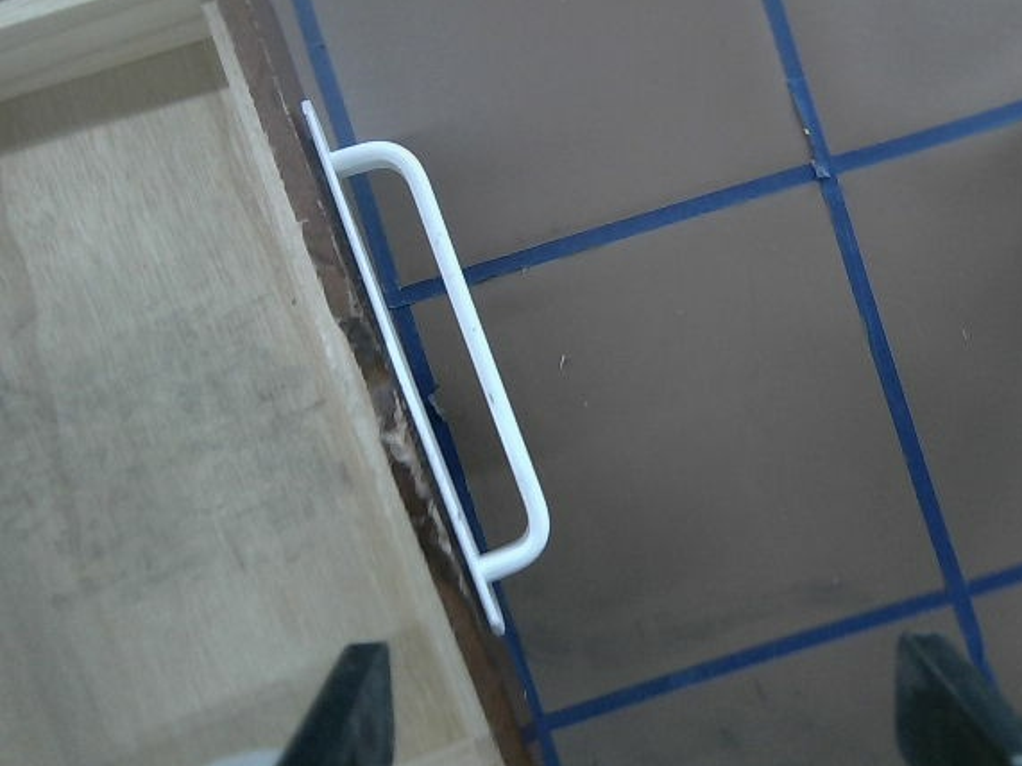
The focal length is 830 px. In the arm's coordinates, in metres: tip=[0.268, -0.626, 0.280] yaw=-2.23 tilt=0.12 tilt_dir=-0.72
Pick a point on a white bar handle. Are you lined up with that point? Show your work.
White bar handle: at (511, 557)
Spot straight below the gripper: (598, 474)
Gap right in the image ≈ -0.036 m
Gap up in the image ≈ -0.011 m
Image right, in the arm's axes = (cos(yaw), sin(yaw)) = (cos(-2.23), sin(-2.23)) = (-0.612, -0.790)
Image up, in the arm's axes = (-sin(yaw), cos(yaw)) = (0.790, -0.612)
Move = gap right · image right + gap up · image up = -0.036 · (-0.612, -0.790) + (-0.011) · (0.790, -0.612) = (0.013, 0.035) m
Target = tip + move = (0.268, -0.626) + (0.013, 0.035) = (0.281, -0.591) m
Distance to move = √(0.013² + 0.035²) = 0.037 m
Lined up (within 0.02 m)? 0.037 ≥ 0.02, so no
